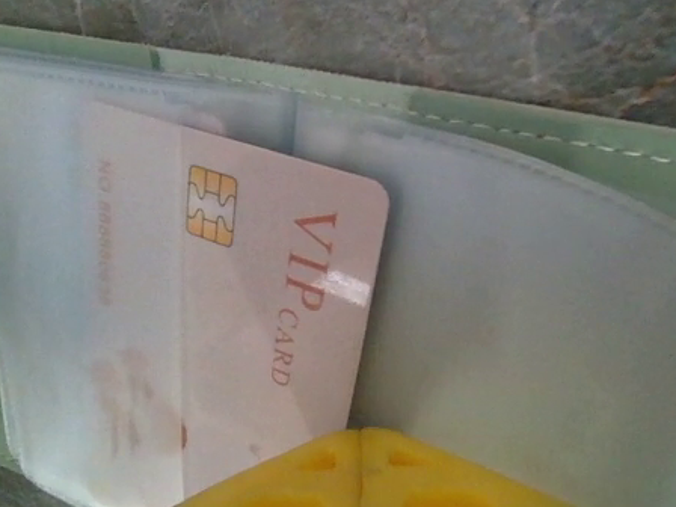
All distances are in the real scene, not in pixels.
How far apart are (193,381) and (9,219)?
53 millimetres

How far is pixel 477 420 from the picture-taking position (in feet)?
0.287

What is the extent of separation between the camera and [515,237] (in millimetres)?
77

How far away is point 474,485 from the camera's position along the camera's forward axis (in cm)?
7.2

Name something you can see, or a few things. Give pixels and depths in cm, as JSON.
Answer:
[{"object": "credit cards", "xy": [249, 314], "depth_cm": 9.7}, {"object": "sage-green wallet", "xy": [581, 148], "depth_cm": 7.2}]

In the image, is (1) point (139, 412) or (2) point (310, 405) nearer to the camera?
(2) point (310, 405)

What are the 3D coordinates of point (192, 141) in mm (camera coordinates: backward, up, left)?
(-93, 18, 23)

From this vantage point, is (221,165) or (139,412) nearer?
(221,165)

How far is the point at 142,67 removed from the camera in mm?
101

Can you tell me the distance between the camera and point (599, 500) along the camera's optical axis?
0.083 m

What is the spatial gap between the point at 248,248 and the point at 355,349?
0.023 m

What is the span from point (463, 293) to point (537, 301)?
0.033 ft

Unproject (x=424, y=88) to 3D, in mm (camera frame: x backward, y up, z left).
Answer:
(-79, 23, -12)

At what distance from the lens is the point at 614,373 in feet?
0.250

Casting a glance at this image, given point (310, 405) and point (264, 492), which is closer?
point (264, 492)

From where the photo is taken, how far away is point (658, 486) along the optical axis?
79 mm

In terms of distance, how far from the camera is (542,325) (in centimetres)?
7.8

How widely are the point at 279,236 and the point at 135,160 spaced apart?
0.031 m
